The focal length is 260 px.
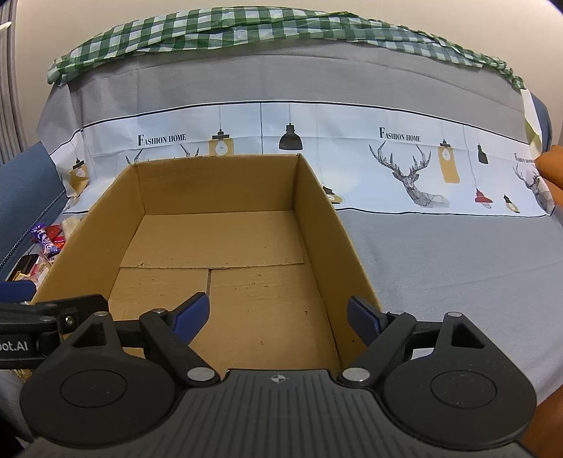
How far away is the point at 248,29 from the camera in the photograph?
1.644ft

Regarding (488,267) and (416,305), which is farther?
(488,267)

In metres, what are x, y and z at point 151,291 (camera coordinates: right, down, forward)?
(-0.163, 0.071, 0.305)

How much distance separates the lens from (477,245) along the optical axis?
438 mm

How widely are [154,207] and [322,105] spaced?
0.46 metres

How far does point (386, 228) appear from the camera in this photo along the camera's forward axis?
48.1cm

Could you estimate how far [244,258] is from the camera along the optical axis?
0.36 m

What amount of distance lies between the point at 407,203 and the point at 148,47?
0.74m

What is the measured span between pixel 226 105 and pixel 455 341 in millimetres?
647

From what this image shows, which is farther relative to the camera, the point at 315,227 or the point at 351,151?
the point at 351,151

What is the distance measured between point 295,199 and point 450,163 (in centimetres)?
53.0

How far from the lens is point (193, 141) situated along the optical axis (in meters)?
0.60

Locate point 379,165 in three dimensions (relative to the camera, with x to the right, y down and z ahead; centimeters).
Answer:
(25.6, -18.2, 62.4)

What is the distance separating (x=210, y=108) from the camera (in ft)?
1.89

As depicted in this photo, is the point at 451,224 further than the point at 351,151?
No

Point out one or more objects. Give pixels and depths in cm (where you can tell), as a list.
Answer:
- green-and-white checked cloth [246,28]: 50.0 cm
- white band [352,158]
- plain brown box [218,242]: 38.8 cm
- grey cover [439,254]: 41.9 cm

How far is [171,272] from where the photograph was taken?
0.34m

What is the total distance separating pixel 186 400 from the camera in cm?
4.6
